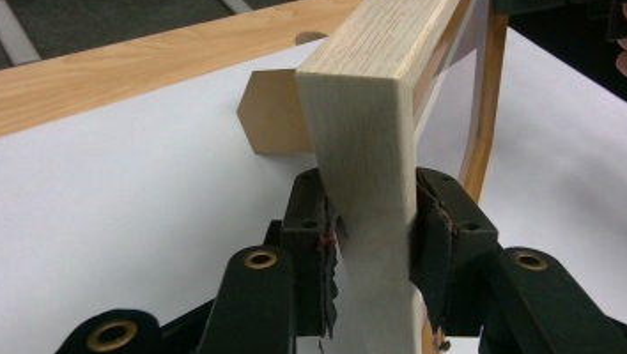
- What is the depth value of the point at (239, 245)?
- around 24.5 centimeters
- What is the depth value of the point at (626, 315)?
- around 25.9 centimeters
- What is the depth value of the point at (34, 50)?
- around 113.6 centimeters
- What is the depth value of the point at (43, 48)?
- around 118.4 centimeters
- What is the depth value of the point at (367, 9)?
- around 9.8 centimeters
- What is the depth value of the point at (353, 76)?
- around 7.2 centimeters
